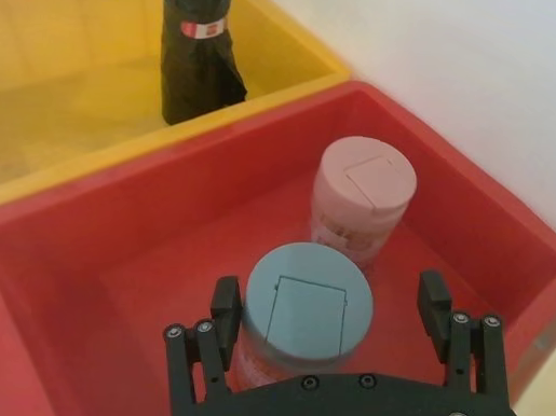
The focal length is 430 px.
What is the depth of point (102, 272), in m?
0.23
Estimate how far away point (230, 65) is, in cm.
28.1
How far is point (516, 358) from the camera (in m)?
0.17
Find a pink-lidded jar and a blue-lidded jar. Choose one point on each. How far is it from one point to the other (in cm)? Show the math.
Pink-lidded jar: at (364, 195), depth ≈ 19.9 cm
Blue-lidded jar: at (309, 307), depth ≈ 14.6 cm
Gap across the image ≈ 4.6 cm
Depth gap = 19.9 - 14.6 = 5.3 cm
Distance = √(gap across the image² + depth gap²) = √(4.6² + 5.3²) = 7.0 cm
